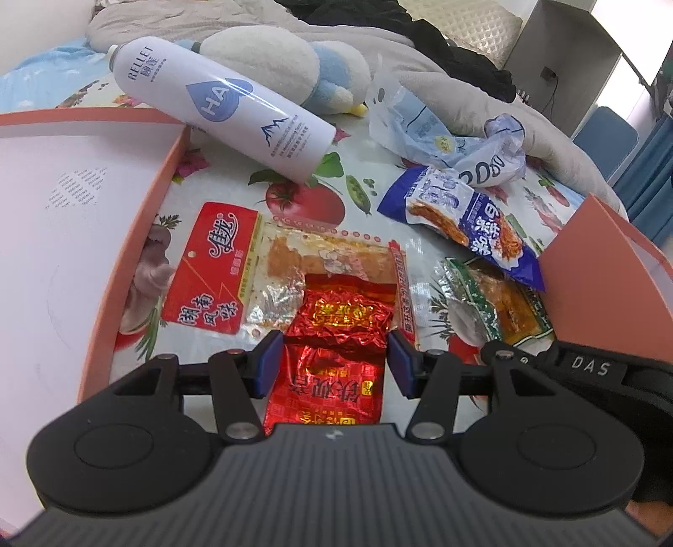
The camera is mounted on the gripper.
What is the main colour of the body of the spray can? White
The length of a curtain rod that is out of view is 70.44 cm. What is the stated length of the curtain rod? 70.44 cm
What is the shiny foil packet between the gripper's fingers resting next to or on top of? It is resting on the clear-windowed snack packet that has a red end panel.
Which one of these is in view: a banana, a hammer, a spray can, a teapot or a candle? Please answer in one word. Can
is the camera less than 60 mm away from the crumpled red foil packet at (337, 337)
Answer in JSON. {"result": false}
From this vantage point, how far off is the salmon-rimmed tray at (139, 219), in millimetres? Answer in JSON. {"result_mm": 159}
